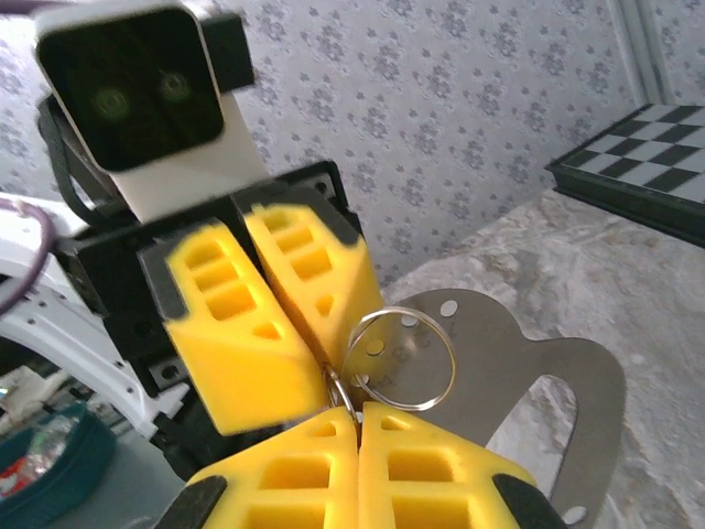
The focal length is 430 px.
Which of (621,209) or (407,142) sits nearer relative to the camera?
(621,209)

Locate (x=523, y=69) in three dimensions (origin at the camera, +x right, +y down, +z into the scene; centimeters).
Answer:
(26.7, -30.7, 67.2)

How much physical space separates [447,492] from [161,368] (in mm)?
133

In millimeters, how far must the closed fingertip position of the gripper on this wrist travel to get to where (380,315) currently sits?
26

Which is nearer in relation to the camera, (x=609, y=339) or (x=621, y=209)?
(x=609, y=339)

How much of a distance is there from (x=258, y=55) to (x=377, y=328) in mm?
614

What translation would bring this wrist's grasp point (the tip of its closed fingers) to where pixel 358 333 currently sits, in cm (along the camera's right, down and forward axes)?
(0.0, -2.0, 0.6)

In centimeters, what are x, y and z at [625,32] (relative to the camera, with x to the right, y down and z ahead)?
(42.0, -36.0, 66.0)

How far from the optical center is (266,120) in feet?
2.12

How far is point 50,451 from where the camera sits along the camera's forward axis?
2.247 feet

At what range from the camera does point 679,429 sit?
1.014 feet

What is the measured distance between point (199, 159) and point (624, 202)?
1.741 feet

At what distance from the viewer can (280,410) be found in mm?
97

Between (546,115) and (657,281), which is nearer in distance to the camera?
(657,281)

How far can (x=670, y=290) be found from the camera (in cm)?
40.8

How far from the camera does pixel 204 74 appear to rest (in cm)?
13.4

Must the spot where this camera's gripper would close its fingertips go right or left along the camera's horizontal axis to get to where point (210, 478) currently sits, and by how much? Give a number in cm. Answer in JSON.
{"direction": "left", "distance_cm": 2.2}

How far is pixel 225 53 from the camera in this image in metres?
0.14

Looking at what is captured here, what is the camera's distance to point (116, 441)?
755 mm

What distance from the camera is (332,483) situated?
63 millimetres

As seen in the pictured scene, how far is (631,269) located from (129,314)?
1.593 ft

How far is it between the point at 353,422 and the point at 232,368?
3.1cm

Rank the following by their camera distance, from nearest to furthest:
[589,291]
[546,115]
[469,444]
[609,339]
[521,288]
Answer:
[469,444] < [609,339] < [589,291] < [521,288] < [546,115]

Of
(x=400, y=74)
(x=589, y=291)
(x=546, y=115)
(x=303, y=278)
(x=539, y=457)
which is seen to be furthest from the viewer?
(x=546, y=115)

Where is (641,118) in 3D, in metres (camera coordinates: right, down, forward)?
(0.421, -0.214, 0.623)

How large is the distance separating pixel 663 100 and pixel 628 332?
50.5 centimetres

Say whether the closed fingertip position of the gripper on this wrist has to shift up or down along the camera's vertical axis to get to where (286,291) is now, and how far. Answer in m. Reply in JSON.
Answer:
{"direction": "up", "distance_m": 0.029}
